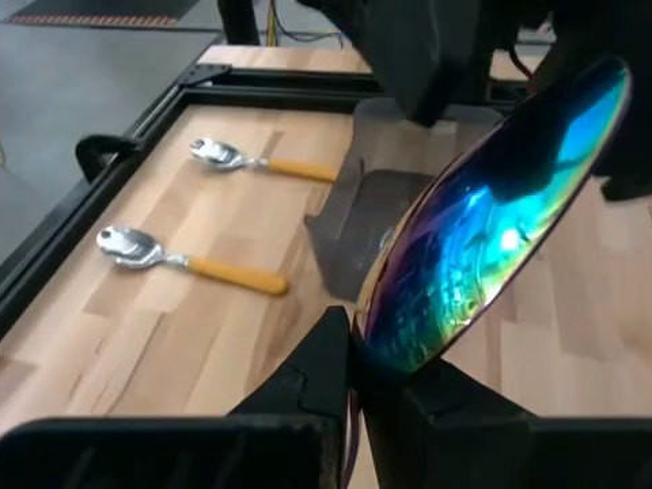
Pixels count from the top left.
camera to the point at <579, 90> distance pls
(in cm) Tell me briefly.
I'd say 6.9 centimeters.

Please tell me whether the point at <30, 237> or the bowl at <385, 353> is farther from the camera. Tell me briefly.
The point at <30, 237> is farther.

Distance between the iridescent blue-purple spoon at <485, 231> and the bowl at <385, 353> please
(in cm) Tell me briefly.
Looks like 2.6 centimeters.

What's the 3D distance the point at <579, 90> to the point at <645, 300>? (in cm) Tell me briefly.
Estimated: 36.6 centimeters.

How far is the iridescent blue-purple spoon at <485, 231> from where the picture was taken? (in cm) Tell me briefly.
Roughly 6.9 centimeters.

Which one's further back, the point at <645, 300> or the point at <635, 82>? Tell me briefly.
the point at <645, 300>

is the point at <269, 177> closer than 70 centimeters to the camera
yes

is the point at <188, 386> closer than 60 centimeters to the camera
yes

